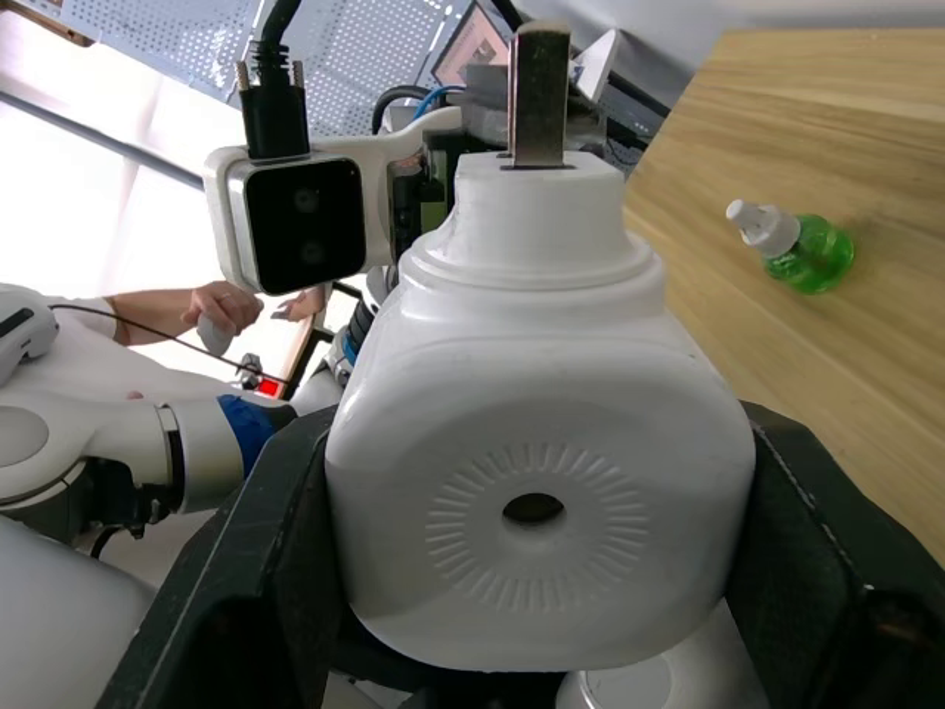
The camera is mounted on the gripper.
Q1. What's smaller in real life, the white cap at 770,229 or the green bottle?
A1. the white cap

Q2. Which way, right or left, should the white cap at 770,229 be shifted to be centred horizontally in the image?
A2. left

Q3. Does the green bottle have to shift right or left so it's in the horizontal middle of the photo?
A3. left

